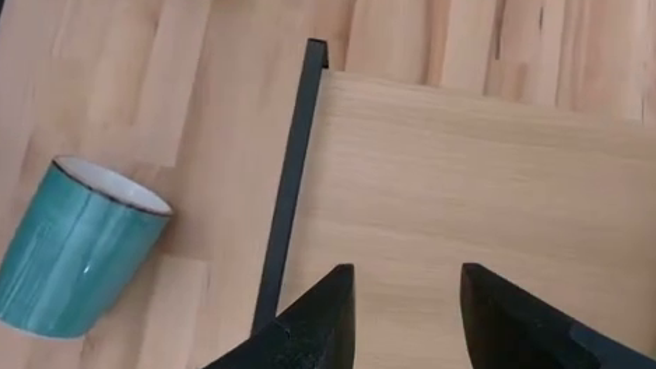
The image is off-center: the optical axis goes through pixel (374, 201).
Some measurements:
Query: pos of the teal mug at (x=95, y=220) relative to cam, x right, y down, z forward, in cm
Result: (-19.4, 1.3, 31.7)
